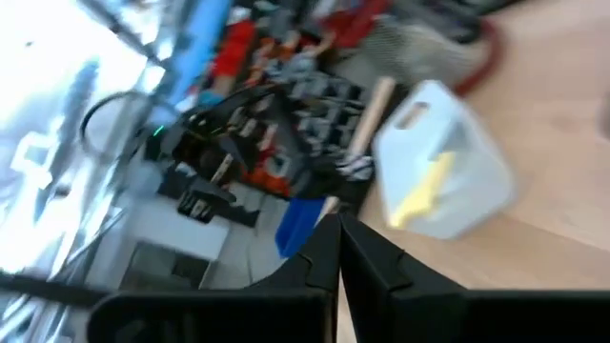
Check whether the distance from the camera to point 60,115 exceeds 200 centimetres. Yes
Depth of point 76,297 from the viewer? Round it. 54 centimetres
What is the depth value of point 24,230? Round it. 342 centimetres
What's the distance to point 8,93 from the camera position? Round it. 285 centimetres
